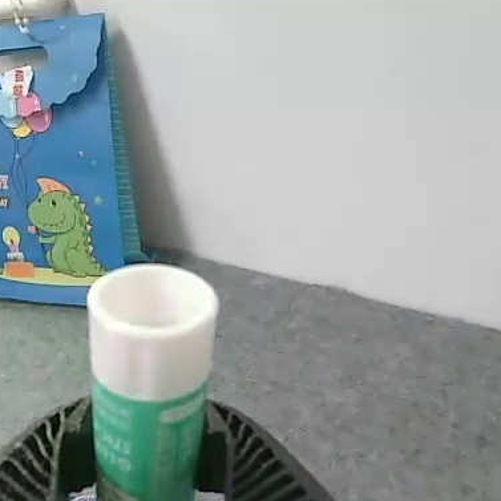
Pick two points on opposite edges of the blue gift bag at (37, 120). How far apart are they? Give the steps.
True span ≈ 26.8 cm
Edges: (20, 21), (71, 305)
Span in pixels = √((71 - 20)² + (305 - 21)²) = 289 px
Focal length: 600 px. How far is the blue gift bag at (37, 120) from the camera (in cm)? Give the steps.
Depth = focal length × true span / span in pixels = 600 × 26.8 / 289 = 55.6 cm
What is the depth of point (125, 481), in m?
0.12
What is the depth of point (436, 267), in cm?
46.9
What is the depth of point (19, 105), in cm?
56.7
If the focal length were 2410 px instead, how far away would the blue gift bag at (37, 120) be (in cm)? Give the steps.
Depth = focal length × true span / span in pixels = 2410 × 26.8 / 289 = 223.5 cm
